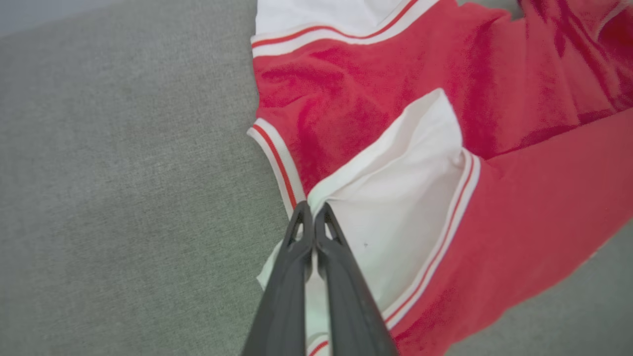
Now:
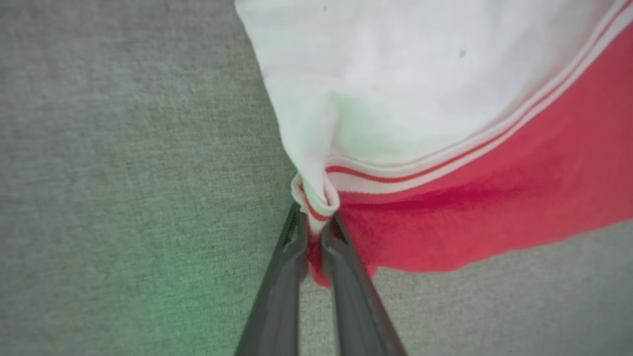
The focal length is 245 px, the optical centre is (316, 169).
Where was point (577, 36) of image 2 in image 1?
[433, 196]
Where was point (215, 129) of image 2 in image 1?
[237, 310]
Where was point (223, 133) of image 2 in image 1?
[242, 311]
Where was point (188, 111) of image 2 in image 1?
[221, 304]
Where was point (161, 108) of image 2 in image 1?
[207, 305]
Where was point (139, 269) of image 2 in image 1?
out of view
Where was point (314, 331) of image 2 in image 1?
out of view
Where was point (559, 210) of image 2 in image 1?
[469, 306]
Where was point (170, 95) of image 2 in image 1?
[210, 297]
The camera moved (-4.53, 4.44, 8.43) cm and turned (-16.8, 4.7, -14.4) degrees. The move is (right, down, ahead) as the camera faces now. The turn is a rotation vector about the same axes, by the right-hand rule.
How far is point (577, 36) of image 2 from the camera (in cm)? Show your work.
Match in image 1: (433, 196)
Lens distortion: too large to triangulate
Depth by eye ≈ 10.1 cm
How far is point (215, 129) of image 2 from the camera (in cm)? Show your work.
Match in image 1: (237, 310)
Lens distortion: small
Corrected for the turn = (237, 310) rotated by (16.8, -4.7, 14.4) degrees = (201, 206)
Parallax in y = 206 − 129 = 77 px
Pixels from centre = 206 − 169 = 37 px
Depth = (focal length × move down − pixels from centre × move ahead) / parallax = (245 × 4.44 − 37 × 8.43) / 77 = (1087.8 − 311.91) / 77 = 775.89 / 77 = 10.1 cm
